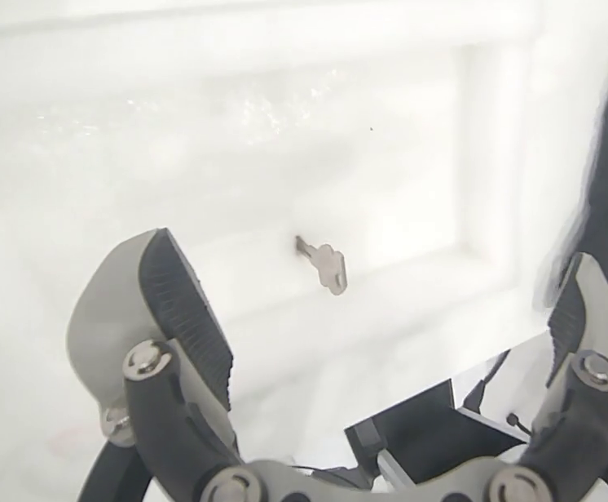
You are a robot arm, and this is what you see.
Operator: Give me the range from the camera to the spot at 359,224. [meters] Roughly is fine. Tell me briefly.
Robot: The range from the camera to the spot at 359,224 is 0.21 m.
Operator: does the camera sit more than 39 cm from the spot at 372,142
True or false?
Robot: false
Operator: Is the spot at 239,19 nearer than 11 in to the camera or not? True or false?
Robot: true
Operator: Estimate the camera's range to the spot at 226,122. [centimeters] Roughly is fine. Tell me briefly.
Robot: Relative to the camera, the spot at 226,122 sits at a depth of 17 cm.
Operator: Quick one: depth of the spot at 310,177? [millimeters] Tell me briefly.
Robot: Along the camera's viewing axis, the spot at 310,177 is 193 mm out.
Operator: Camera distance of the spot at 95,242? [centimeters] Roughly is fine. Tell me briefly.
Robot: In camera coordinates, the spot at 95,242 has a depth of 18 cm.
